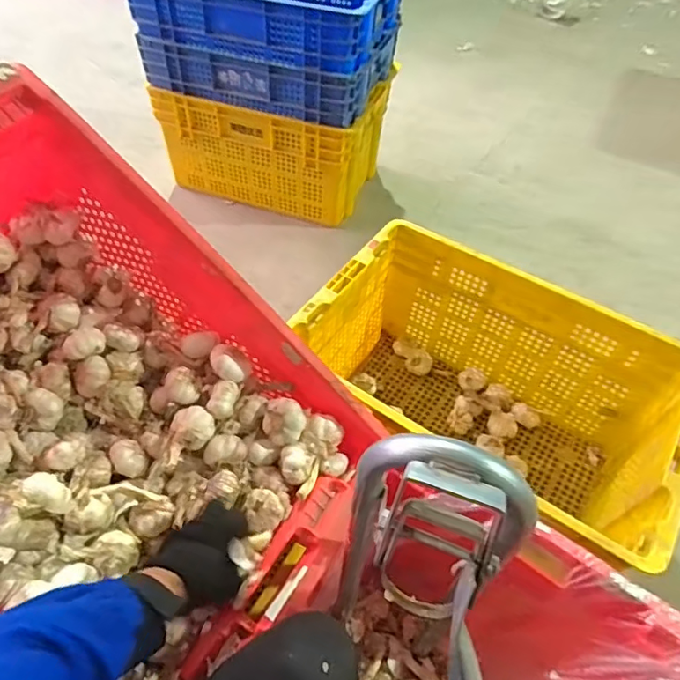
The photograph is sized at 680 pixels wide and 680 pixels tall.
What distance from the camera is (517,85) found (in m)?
1.526

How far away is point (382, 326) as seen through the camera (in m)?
1.110

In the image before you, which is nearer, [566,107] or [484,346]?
[484,346]

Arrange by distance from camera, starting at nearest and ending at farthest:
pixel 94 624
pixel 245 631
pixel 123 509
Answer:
pixel 94 624 → pixel 245 631 → pixel 123 509

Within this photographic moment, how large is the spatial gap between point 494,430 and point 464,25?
1292 mm

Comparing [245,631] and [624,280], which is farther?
[624,280]

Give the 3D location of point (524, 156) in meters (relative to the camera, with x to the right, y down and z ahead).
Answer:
(0.464, -0.467, 1.383)

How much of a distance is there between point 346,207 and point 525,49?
781 mm

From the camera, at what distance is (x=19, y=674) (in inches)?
12.16

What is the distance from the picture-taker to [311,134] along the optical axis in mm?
1100

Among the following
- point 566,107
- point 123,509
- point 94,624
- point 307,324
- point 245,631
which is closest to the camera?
point 94,624

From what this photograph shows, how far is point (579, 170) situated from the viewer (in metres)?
1.350

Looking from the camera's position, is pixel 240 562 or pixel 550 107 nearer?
pixel 240 562

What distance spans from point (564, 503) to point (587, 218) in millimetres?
700

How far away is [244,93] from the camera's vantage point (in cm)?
107.7

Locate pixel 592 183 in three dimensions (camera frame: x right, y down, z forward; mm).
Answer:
(608, -380, 1336)

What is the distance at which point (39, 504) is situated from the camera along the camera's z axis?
1.681 ft

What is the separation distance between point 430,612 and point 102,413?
0.433 metres

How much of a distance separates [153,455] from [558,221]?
1077 mm

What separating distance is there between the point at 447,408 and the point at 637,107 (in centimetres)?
100.5

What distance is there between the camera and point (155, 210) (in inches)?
21.30

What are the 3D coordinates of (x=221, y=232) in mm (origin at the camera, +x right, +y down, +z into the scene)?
(-327, -297, 1431)

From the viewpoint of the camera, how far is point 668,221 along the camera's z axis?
1.269 m
